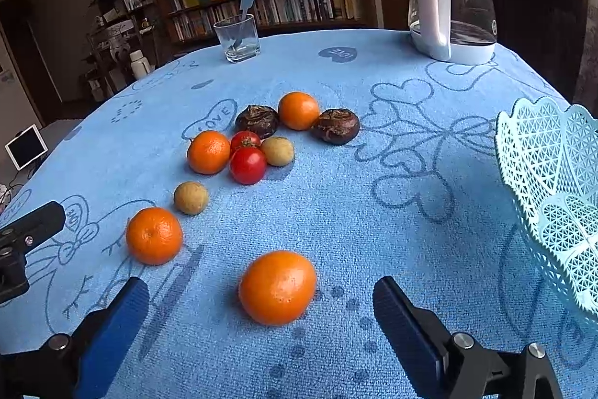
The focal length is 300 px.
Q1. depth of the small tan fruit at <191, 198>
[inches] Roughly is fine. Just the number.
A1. 8

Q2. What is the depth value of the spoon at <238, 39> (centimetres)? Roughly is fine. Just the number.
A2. 45

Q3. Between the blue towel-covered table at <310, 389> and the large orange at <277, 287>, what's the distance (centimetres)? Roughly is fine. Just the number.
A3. 5

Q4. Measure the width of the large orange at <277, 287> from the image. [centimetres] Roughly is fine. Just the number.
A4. 3

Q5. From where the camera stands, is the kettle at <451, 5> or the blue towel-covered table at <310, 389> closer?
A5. blue towel-covered table

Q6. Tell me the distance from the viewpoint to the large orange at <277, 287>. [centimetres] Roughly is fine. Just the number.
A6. 13

